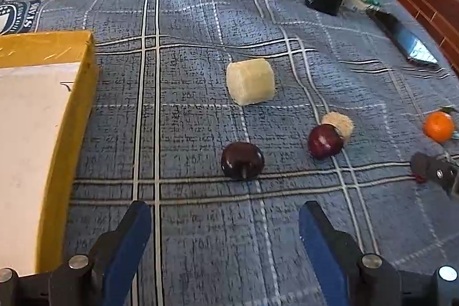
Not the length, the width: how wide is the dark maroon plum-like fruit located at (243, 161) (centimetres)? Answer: Maybe 2.9 cm.
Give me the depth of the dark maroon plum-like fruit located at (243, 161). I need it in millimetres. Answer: Roughly 182 mm.
